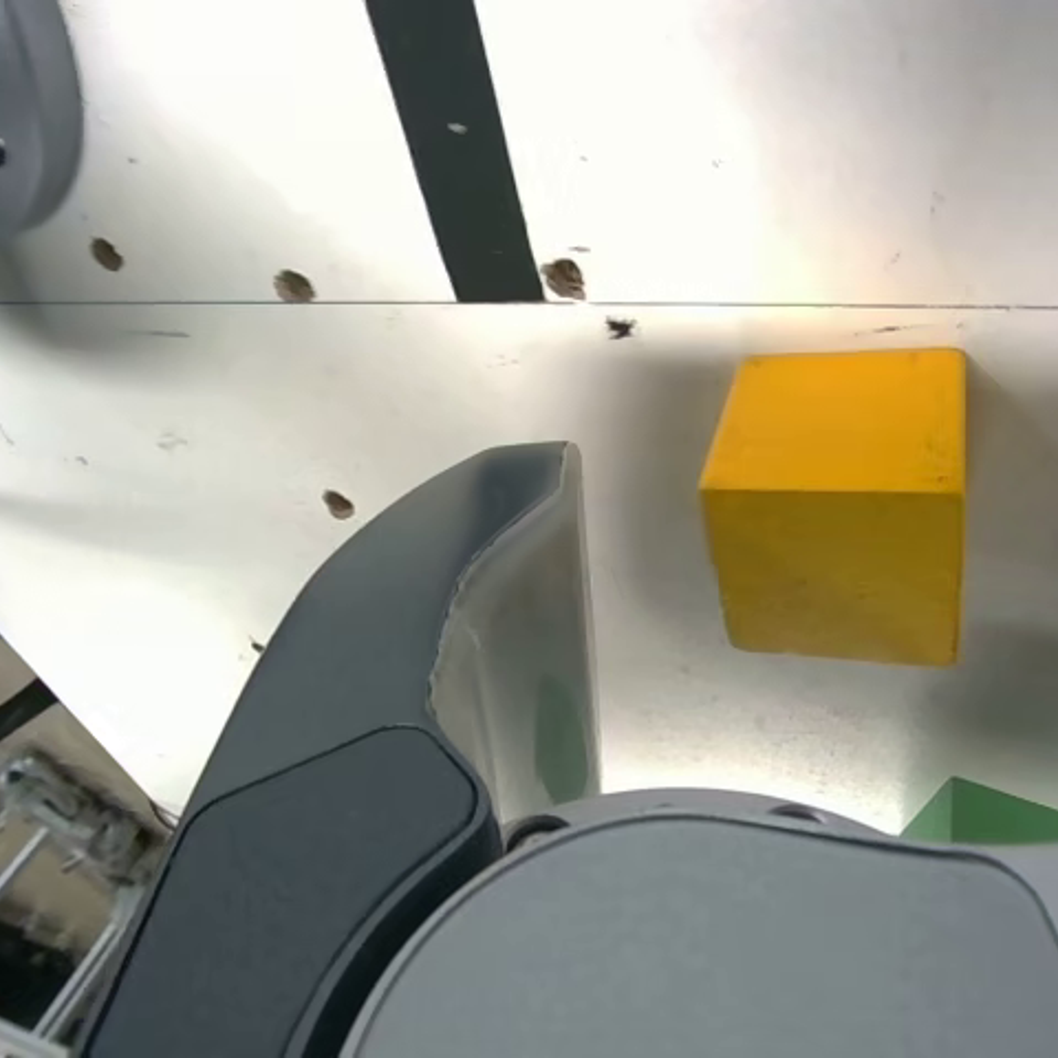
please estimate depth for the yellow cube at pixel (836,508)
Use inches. 5.2 in.
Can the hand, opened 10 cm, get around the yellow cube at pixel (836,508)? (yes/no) yes
